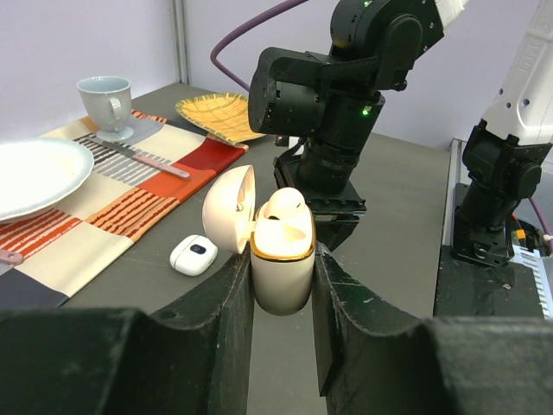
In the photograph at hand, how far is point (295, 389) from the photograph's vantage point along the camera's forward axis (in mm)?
296

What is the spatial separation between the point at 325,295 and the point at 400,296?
33.3cm

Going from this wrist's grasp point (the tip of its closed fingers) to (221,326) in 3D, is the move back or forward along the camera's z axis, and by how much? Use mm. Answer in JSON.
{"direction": "back", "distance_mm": 80}

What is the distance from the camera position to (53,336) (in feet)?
0.106

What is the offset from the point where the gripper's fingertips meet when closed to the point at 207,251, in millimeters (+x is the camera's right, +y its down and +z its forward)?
(-85, 30, 240)

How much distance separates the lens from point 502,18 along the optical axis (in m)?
0.605

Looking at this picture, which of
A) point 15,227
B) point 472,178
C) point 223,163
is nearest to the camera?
point 15,227

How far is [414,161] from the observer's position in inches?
25.91

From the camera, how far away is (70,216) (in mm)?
442

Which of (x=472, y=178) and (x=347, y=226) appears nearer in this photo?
(x=347, y=226)

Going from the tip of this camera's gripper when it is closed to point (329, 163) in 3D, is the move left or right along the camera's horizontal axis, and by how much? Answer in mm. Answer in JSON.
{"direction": "right", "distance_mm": 47}

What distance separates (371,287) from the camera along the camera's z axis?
39.6 centimetres

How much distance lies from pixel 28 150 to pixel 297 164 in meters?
0.421

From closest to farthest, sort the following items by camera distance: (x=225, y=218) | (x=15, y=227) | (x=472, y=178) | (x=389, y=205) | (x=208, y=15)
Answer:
(x=225, y=218) < (x=15, y=227) < (x=472, y=178) < (x=389, y=205) < (x=208, y=15)

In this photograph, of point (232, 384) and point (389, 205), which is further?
point (389, 205)

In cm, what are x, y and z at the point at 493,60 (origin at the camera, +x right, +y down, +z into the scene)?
(41.0, -28.5, 64.2)

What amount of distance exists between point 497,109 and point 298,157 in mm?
247

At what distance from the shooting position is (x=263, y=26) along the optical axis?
800mm

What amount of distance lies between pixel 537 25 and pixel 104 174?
58.6cm

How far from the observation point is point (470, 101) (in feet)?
2.288

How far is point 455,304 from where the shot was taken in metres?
0.381

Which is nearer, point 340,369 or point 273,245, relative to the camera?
point 340,369

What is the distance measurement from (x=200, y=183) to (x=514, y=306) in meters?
0.441

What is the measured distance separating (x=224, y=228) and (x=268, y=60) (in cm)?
20.3

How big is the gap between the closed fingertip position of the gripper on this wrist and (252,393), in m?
0.201

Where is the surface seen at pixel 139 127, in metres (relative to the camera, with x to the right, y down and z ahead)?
(-0.276, -0.157, 0.656)

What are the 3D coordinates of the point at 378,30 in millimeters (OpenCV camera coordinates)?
(76, -138, 261)
